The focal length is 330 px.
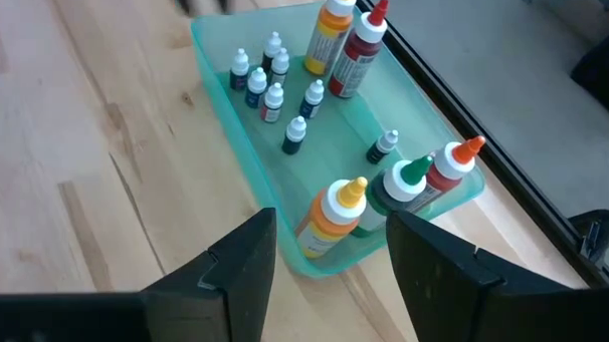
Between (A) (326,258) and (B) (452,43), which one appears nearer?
(A) (326,258)

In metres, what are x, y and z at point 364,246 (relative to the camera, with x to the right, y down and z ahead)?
(0.054, 0.069, 0.297)

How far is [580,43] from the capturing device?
94.04 inches

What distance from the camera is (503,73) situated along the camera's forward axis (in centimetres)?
200.9

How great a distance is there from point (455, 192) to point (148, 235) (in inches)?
10.12

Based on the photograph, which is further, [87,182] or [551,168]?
[551,168]

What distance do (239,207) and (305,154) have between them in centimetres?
8.6

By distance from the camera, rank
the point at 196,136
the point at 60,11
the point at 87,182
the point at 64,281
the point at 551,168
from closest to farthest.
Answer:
1. the point at 64,281
2. the point at 87,182
3. the point at 196,136
4. the point at 60,11
5. the point at 551,168

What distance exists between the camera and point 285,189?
0.310 meters

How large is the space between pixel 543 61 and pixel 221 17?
260.0cm

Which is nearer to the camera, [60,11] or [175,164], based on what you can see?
[175,164]

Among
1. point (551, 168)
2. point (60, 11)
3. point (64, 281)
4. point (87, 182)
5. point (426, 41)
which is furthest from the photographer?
point (426, 41)

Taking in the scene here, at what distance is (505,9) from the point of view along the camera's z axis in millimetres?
2380

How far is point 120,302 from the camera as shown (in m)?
0.035

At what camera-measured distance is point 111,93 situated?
0.314 m

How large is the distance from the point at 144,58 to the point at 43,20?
106mm

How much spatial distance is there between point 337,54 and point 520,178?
251 mm

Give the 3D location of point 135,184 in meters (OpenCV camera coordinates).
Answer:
(-0.144, 0.011, 0.279)

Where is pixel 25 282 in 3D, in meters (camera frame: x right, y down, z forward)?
(-0.196, 0.078, 0.230)

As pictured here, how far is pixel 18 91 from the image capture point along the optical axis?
293 millimetres

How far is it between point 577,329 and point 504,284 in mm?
18

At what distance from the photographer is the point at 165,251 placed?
26.0cm

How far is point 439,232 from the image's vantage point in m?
0.086
